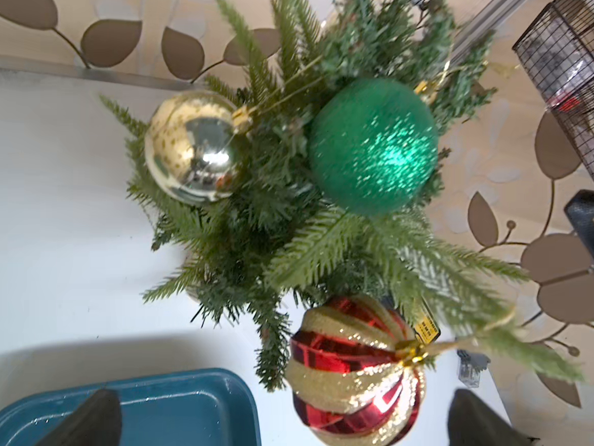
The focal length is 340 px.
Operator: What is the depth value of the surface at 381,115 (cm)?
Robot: It's 14.0 cm away.
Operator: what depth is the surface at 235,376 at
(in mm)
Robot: Somewhere near 373 mm.
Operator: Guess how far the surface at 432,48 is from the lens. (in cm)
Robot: 16.5 cm, roughly.
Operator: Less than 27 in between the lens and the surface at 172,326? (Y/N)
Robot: Y.
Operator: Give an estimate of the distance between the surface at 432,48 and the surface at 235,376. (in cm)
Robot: The distance is about 34.0 cm.
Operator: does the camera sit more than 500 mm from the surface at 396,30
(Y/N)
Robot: N.
